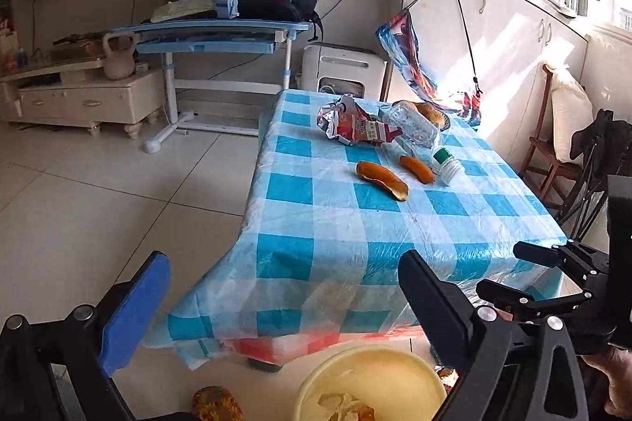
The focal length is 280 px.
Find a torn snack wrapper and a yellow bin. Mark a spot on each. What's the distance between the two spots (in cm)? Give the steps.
Torn snack wrapper: at (342, 120), depth ≈ 46.9 cm
Yellow bin: at (403, 390), depth ≈ 34.0 cm
Difference in the image plane ≈ 46.6 cm
Depth difference = 46.9 - 34.0 = 12.9 cm
Straight-line distance = √(difference in the image plane² + depth difference²) = √(46.6² + 12.9²) = 48.4 cm
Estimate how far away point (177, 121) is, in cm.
145.9
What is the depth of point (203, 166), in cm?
117.8
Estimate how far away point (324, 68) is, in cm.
113.9
